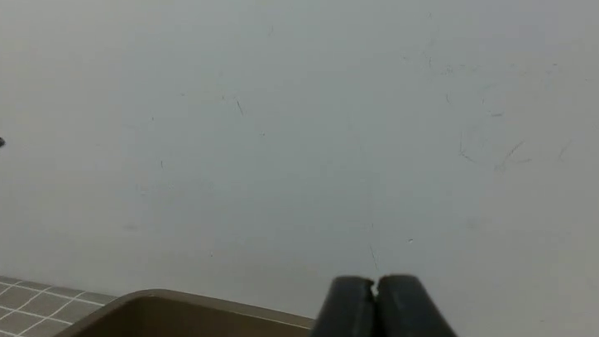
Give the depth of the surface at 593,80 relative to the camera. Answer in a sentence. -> The surface at 593,80 has a depth from the camera of 54.5cm.
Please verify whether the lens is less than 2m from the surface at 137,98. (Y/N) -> Y
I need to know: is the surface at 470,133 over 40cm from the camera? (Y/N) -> Y
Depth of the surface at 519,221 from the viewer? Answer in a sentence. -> The surface at 519,221 appears at a camera distance of 61.2cm.
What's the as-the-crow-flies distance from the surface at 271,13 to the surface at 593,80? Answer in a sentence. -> As the crow flies, the surface at 271,13 to the surface at 593,80 is 27.7cm.
